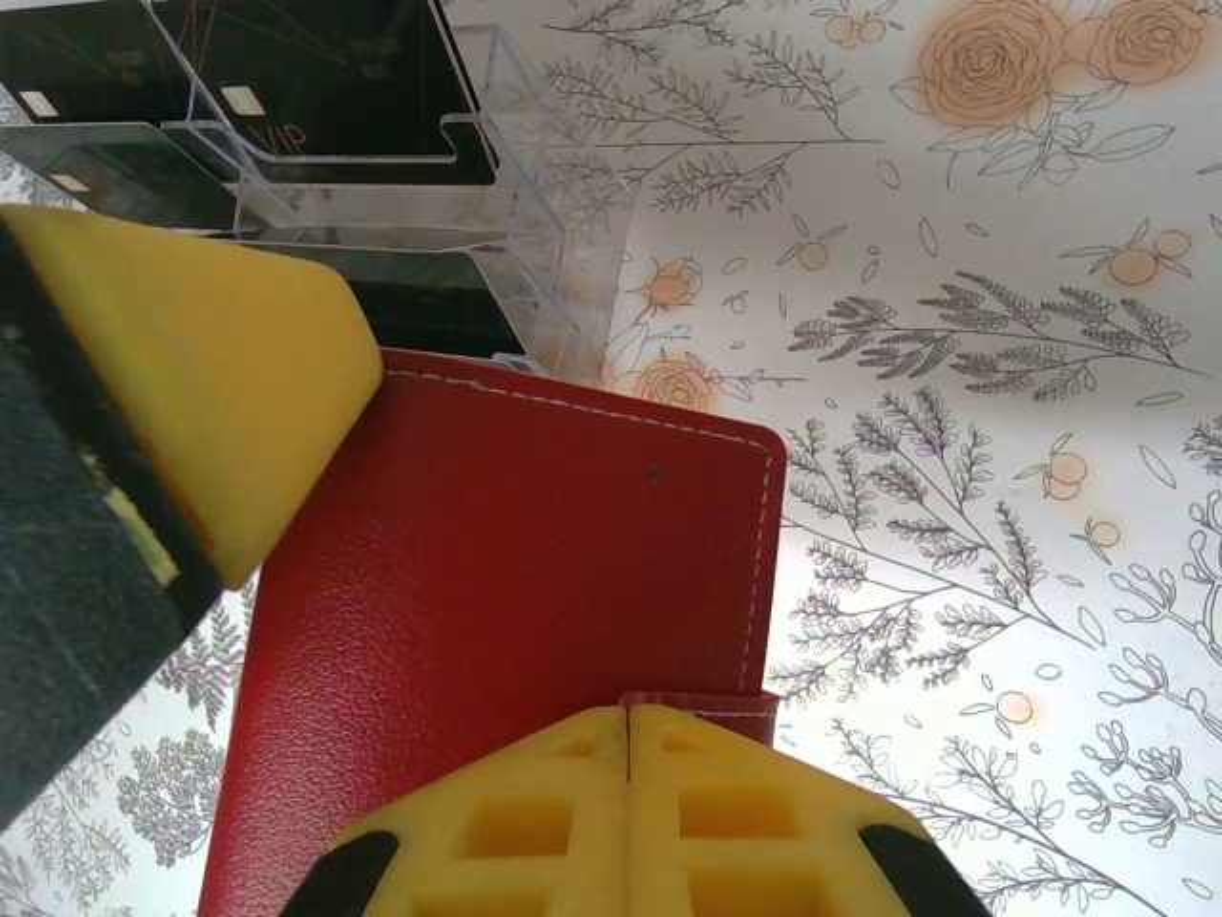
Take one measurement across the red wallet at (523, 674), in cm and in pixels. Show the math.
Actual span ≈ 6.9 cm
Endpoints: (253, 624), (771, 720)
Span in pixels = √((771 − 253)² + (720 − 624)²) = 527 px
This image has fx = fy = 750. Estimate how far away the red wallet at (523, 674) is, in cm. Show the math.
Distance from the camera = focal length × actual span ÷ span in pixels = 750 × 6.9 ÷ 527 = 9.8 cm
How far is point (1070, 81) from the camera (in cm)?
22.0
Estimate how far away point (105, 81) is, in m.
0.225
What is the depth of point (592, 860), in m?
0.059
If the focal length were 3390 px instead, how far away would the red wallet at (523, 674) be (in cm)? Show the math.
Distance from the camera = focal length × actual span ÷ span in pixels = 3390 × 6.9 ÷ 527 = 44.4 cm
